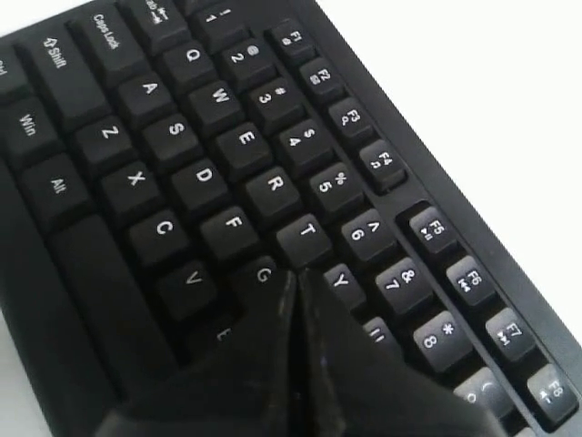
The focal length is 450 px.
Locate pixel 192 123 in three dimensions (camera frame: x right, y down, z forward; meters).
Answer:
(-0.033, -0.026, 0.153)

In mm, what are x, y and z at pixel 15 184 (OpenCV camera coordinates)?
(-86, -5, 142)

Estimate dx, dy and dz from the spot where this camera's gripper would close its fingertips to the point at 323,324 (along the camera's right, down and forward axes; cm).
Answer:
(0.5, -1.0, -3.4)

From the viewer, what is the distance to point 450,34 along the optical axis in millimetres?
198

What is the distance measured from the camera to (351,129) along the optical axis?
15.4 centimetres

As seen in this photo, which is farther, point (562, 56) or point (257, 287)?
point (562, 56)

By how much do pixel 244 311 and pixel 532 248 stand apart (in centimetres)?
11.2

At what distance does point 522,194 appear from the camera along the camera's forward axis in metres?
0.176

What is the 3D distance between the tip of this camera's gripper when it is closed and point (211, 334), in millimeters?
26

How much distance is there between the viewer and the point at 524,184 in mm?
178

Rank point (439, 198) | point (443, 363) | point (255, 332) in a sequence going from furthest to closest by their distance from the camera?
point (439, 198) > point (443, 363) > point (255, 332)

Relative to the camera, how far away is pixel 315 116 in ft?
0.518

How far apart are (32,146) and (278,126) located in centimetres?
7.9

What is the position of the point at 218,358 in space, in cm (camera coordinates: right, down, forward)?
(-1.2, 2.5, 7.2)

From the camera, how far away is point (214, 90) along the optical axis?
0.155 meters

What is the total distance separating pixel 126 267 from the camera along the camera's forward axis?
0.134 metres

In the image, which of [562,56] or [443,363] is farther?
[562,56]

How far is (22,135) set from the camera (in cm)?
14.5

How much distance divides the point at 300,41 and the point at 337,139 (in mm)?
41

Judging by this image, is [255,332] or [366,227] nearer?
[255,332]

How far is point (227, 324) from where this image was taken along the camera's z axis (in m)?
0.130

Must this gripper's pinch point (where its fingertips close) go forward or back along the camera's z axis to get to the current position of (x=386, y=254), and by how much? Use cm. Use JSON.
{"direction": "forward", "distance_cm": 2.2}

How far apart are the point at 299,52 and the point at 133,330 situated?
109mm

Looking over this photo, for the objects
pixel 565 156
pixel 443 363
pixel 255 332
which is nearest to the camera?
pixel 255 332

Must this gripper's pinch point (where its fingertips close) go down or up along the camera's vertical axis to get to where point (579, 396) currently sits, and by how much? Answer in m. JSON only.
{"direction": "down", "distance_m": 0.024}

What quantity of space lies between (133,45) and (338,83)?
7.3 centimetres
